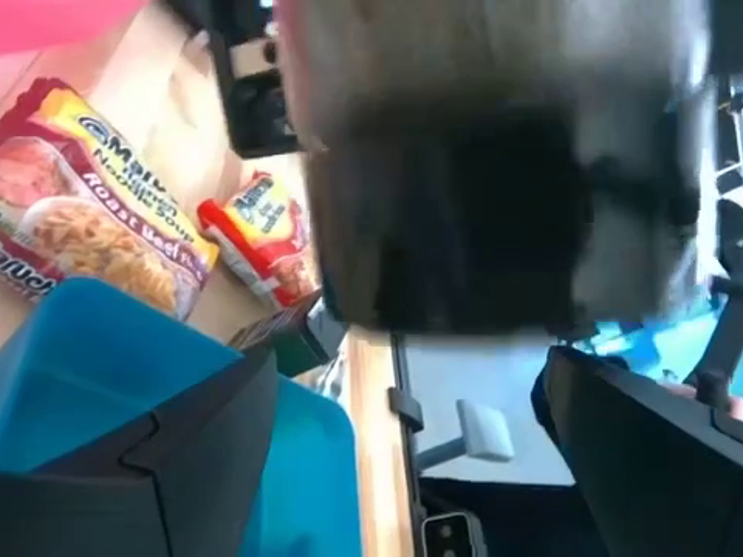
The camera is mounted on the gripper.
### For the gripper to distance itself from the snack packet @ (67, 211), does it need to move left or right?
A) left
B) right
B) right

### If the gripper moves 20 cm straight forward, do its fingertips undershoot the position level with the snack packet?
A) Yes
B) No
B) No

